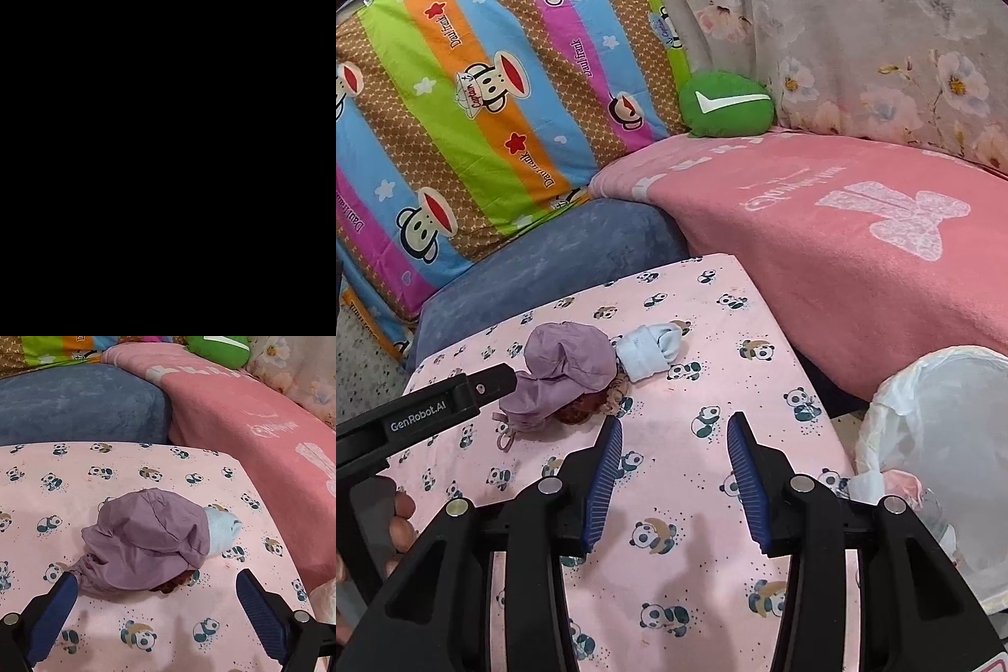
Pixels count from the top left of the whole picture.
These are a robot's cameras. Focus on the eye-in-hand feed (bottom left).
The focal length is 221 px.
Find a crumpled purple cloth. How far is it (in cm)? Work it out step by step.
Position in the image: (149, 546)
Edges: (120, 497), (155, 586)
Size in pixels = √((155 - 120)² + (586 - 497)²) = 96 px
True size ≈ 8.6 cm
Depth = focal length × true size / size in pixels = 221 × 8.6 / 96 = 19.8 cm
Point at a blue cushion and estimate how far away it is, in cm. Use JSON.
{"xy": [52, 410], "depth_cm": 44.0}
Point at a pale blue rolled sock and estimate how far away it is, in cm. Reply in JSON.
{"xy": [222, 532], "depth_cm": 24.4}
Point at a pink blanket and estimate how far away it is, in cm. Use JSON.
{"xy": [313, 478], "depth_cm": 37.3}
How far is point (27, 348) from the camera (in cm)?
49.4
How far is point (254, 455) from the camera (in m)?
0.45
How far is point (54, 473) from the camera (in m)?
0.30
